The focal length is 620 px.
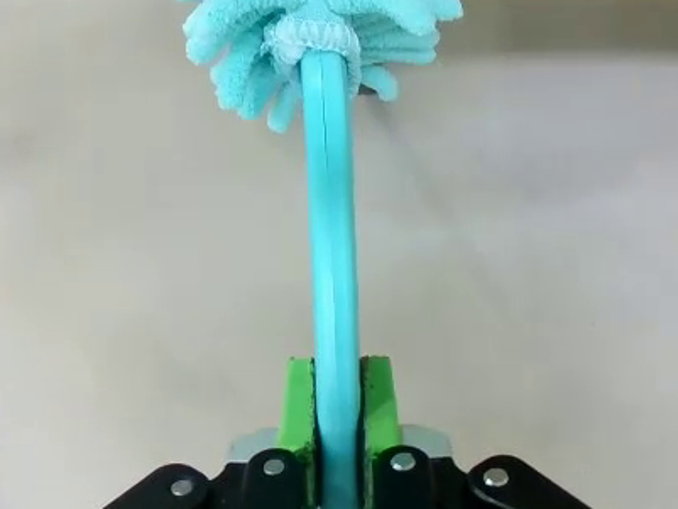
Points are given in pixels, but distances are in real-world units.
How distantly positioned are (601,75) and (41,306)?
422 mm

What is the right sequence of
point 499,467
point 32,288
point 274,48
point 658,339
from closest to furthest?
1. point 499,467
2. point 274,48
3. point 658,339
4. point 32,288

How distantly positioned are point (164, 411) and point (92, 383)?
6.7 centimetres

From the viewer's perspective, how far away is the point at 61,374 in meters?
0.44

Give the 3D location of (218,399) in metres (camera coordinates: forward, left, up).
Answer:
(0.398, 0.079, -0.097)

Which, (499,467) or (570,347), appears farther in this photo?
(570,347)

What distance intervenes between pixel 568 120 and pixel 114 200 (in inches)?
11.87

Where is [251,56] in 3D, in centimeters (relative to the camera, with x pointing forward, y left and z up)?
(13.6, 2.0, 4.5)

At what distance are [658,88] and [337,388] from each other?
27.7 centimetres

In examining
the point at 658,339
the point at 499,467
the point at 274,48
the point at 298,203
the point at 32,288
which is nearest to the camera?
the point at 499,467

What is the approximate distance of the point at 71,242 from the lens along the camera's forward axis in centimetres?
42.7

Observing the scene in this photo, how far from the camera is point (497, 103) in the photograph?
12.99 inches

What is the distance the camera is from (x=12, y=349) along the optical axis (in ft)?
1.50

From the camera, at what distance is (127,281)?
1.357 feet

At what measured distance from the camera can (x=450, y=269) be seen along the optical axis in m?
0.35

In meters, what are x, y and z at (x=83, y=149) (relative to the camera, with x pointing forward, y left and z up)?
(0.417, 0.185, 0.075)

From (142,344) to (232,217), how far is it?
115mm

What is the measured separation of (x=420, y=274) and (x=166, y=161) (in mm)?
183

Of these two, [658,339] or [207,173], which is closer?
[658,339]

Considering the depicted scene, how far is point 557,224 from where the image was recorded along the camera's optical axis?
325 mm

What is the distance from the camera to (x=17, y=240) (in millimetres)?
445

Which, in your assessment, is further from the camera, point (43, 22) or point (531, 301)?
point (43, 22)

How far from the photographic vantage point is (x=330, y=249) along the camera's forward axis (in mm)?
122
